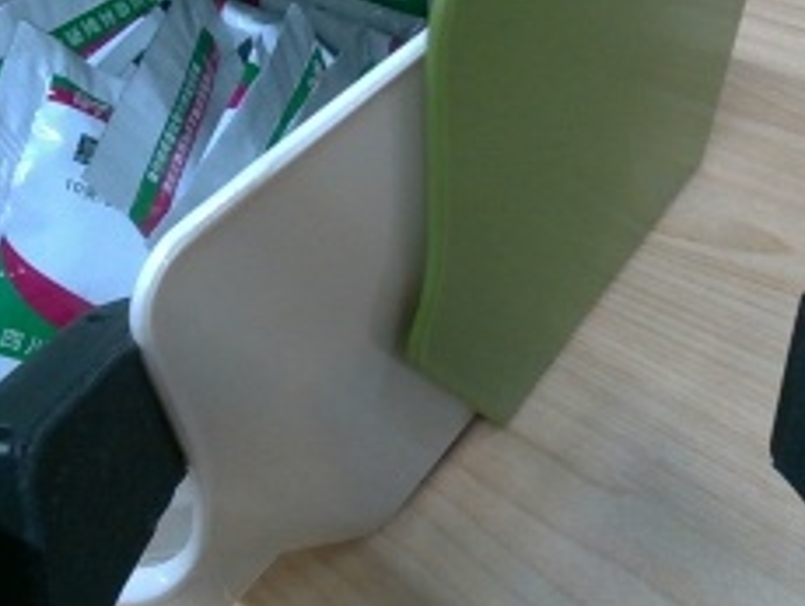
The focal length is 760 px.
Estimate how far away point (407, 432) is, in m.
0.158
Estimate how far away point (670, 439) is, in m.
0.186
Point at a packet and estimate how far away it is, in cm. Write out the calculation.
Location: (176, 96)
Endpoints: (127, 86), (211, 128)
Apparent size = sqrt((211 - 127)^2 + (128 - 86)^2) = 94 px
Physical size: about 1.9 cm
Depth = focal length * physical size / apparent size = 760 * 1.9 / 94 = 15.4 cm
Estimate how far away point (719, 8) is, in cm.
18.4
